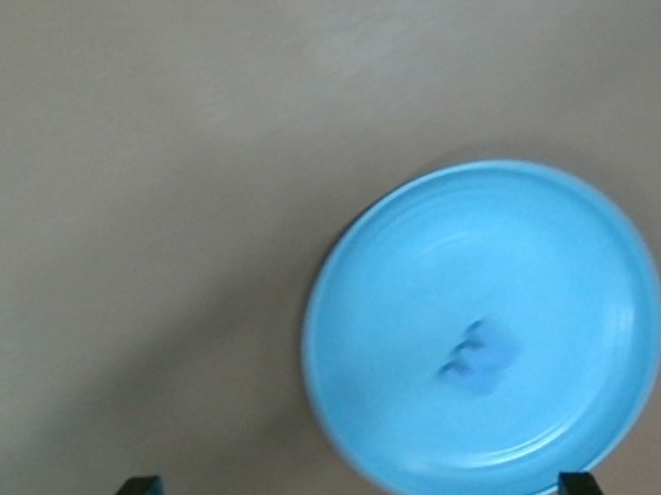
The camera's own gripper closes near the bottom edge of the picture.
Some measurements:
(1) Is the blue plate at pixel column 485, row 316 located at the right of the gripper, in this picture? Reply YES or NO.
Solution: YES
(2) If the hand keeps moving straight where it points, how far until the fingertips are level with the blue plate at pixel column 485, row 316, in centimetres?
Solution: 21.9
